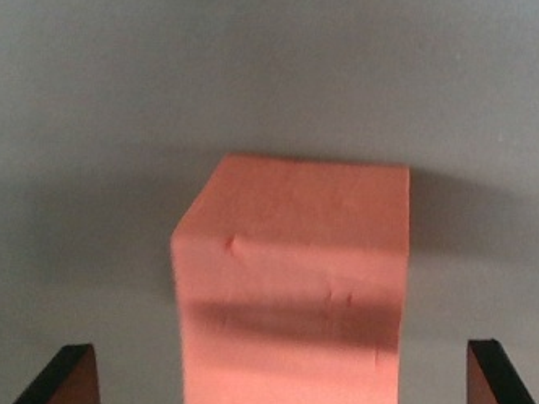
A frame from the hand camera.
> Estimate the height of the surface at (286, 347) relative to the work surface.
59 millimetres
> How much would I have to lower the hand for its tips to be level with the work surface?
70 millimetres
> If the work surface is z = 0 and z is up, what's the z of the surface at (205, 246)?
59 millimetres
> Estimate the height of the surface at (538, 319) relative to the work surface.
0 millimetres
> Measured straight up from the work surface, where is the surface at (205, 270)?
59 millimetres
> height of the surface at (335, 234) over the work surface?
49 millimetres
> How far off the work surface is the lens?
202 millimetres
